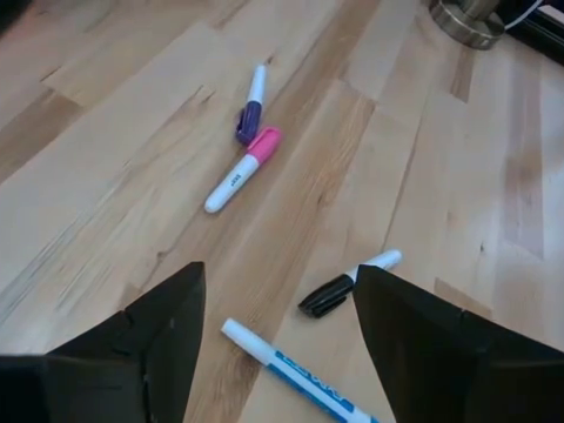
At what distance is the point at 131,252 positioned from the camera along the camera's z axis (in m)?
0.206

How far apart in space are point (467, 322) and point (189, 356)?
5.9 cm

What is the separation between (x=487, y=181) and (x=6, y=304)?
37.3cm

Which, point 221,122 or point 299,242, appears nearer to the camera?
point 299,242

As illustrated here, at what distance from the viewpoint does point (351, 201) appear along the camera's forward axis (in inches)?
11.21

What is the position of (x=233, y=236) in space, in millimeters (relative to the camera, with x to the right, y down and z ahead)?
(-31, 16, 235)

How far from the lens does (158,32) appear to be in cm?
30.5

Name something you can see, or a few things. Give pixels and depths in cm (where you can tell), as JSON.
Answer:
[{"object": "pink marker", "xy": [242, 170], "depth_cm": 24.9}, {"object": "black-capped marker", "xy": [350, 283]}, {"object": "blue marker", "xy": [283, 364], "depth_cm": 19.6}]

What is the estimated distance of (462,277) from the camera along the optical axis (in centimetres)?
28.5

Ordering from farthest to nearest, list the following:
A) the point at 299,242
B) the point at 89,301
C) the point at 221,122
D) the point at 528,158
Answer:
the point at 528,158 > the point at 221,122 > the point at 299,242 > the point at 89,301

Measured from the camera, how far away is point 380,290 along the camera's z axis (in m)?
0.092

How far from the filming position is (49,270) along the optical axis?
185 mm

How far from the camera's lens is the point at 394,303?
3.38 inches

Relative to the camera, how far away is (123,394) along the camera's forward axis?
0.050m

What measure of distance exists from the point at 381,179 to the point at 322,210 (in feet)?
0.223

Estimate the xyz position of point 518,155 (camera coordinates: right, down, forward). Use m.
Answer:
(0.234, -0.055, 0.398)

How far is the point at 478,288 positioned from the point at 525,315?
4.0 centimetres

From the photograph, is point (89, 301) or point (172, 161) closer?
point (89, 301)
